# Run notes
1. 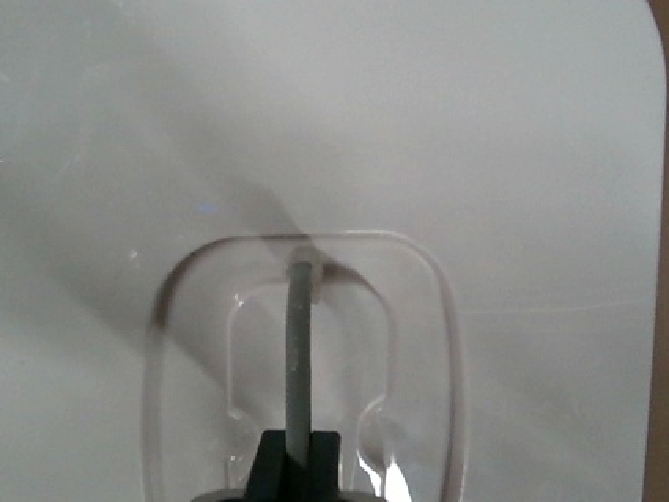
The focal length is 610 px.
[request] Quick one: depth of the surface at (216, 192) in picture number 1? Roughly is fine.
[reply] 170 mm.
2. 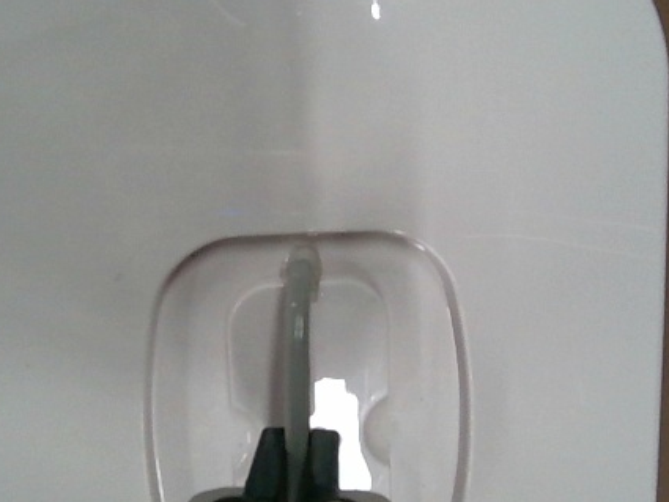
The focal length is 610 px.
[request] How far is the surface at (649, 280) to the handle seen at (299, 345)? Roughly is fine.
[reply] 116 mm.
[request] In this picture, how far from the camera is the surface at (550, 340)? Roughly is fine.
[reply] 197 mm.
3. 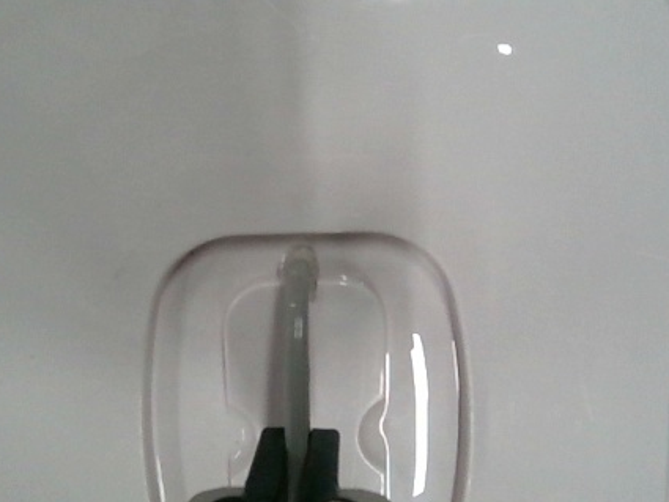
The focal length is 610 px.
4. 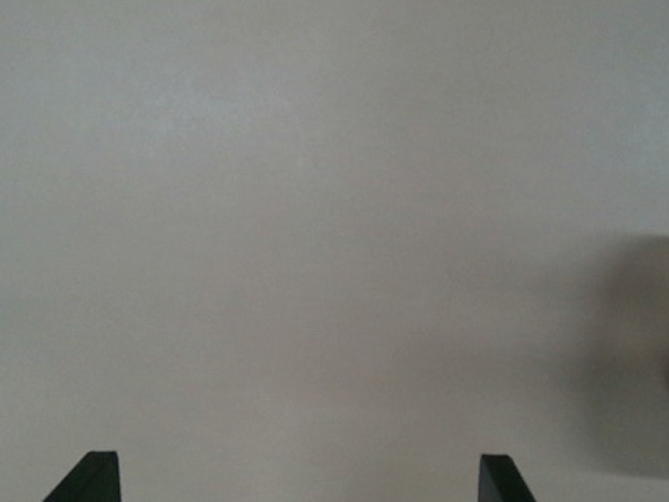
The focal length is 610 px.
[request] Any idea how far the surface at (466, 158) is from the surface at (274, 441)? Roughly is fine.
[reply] 365 mm.
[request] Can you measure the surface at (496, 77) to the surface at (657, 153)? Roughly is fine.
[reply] 177 mm.
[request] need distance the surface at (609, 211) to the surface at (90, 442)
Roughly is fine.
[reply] 612 mm.
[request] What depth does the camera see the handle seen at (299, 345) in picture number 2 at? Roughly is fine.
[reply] 181 mm.
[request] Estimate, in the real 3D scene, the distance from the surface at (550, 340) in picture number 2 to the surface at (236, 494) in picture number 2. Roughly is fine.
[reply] 116 mm.
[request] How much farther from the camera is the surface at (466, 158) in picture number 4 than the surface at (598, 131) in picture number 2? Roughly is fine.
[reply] 424 mm.
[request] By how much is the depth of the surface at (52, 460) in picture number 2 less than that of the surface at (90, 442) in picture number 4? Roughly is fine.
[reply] 490 mm.
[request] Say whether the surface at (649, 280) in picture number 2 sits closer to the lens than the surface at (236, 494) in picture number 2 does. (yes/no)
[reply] No.
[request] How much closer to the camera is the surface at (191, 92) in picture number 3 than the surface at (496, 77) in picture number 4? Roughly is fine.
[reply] 434 mm.
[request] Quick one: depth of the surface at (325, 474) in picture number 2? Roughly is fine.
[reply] 136 mm.
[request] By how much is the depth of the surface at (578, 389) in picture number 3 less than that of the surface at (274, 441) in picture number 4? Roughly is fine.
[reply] 479 mm.
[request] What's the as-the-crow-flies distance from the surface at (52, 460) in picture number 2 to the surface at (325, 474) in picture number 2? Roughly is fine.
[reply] 104 mm.
